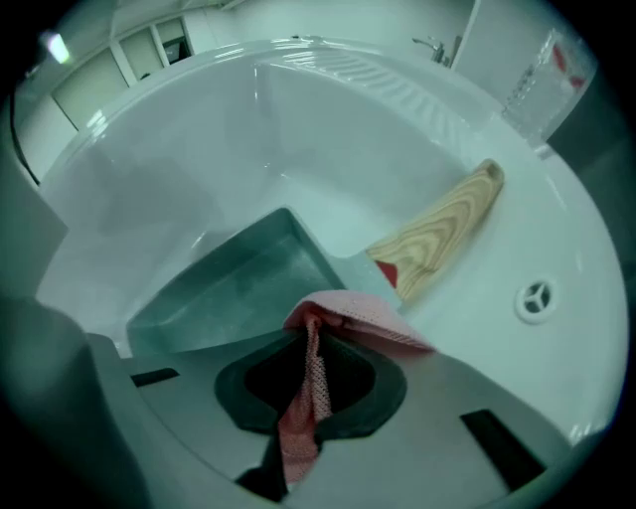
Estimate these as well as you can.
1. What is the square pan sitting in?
The white sink
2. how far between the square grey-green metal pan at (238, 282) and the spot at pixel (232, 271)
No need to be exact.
approx. 12 millimeters
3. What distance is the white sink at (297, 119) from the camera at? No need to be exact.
approx. 128 millimeters
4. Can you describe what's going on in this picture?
A wrist or gripper camera looks down into a glossy white sink holding a square grey-green pan with a wood-patterned handle. A pink cloth is held in the gripper at the bottom of the view. A faucet and a clear container with red markings can be seen near the far edge.
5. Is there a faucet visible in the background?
Yes, a metal faucet can be seen near the top of the photo.
